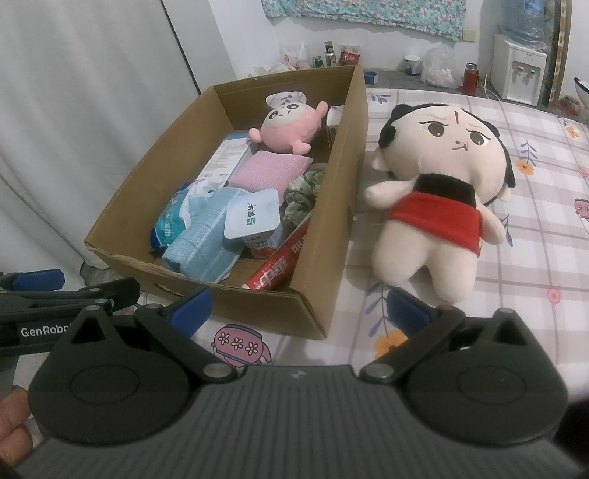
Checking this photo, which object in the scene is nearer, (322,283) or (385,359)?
(385,359)

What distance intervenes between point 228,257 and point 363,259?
153 millimetres

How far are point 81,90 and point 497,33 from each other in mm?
2177

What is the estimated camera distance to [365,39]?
1.43m

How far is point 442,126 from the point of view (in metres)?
0.24

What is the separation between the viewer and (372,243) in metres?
0.31

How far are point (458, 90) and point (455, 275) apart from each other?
1.53m

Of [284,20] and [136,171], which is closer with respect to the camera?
[136,171]

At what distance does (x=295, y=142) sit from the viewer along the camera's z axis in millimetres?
402

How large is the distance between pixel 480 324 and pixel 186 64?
5.489 feet

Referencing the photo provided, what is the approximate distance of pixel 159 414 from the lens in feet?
0.13

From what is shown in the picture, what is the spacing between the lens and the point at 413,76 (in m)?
1.43

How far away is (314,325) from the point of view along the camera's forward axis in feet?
0.71

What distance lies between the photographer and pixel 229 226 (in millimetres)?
293

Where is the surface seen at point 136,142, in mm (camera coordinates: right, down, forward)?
(-757, -393, 1085)

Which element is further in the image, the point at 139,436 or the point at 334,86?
the point at 334,86

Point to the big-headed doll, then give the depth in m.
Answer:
(438, 177), 0.233 m

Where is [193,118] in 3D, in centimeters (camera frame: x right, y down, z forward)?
(-18.7, -19.3, 44.1)
